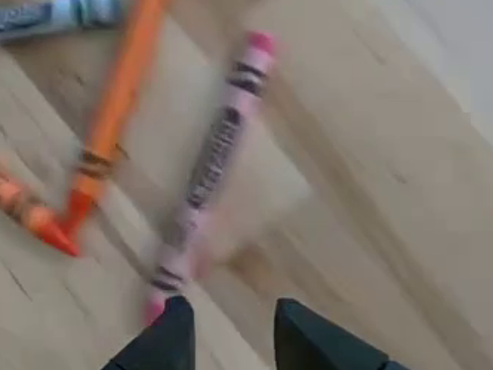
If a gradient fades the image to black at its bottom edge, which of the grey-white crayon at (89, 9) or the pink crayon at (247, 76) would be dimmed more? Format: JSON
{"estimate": "the pink crayon"}
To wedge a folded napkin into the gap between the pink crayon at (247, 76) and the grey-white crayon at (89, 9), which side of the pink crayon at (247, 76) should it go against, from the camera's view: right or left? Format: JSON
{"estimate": "left"}
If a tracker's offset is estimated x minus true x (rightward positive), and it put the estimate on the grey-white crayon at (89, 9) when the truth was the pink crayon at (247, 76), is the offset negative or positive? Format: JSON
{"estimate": "negative"}
